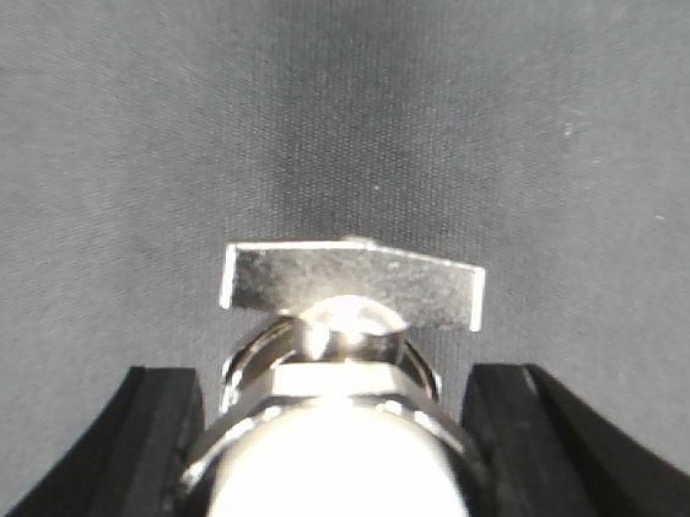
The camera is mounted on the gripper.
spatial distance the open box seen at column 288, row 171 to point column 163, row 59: Can't see any open box
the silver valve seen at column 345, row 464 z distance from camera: 8.4 centimeters
